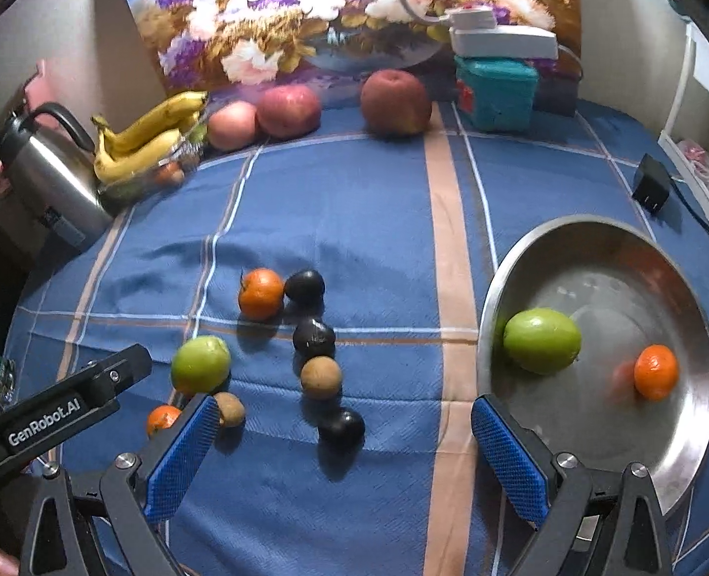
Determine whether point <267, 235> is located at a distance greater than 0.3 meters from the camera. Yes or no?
No.
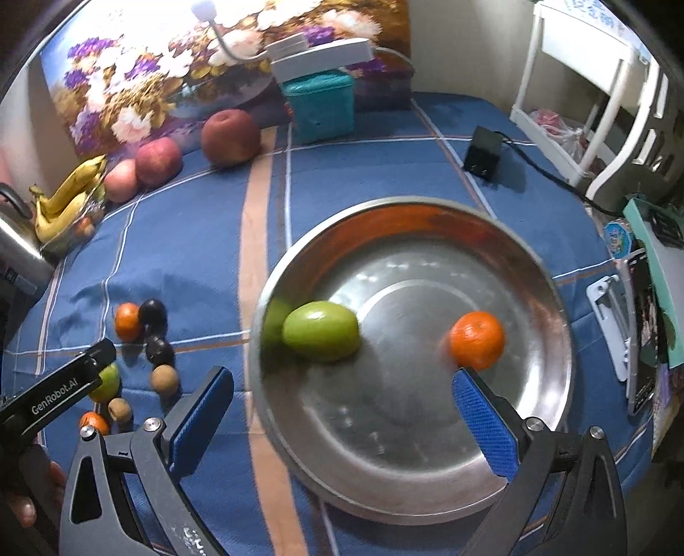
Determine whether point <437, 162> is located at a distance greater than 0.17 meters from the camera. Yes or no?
Yes.
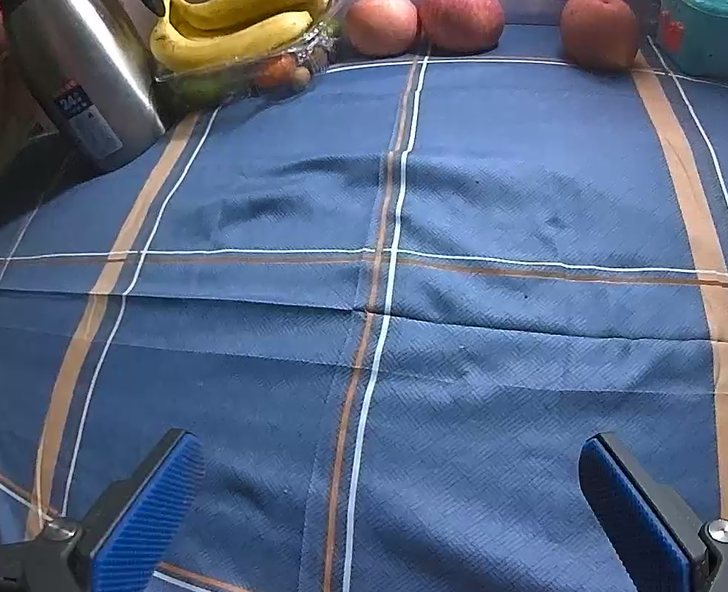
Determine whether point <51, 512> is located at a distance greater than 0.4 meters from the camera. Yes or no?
No.
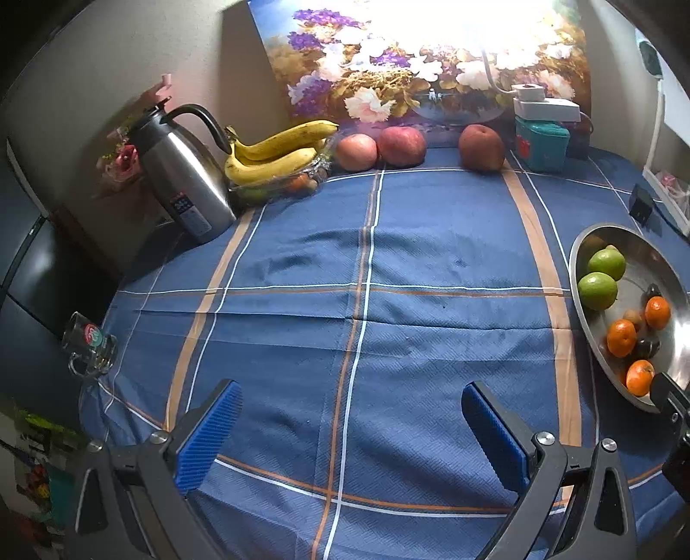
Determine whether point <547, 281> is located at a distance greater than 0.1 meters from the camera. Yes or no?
Yes.
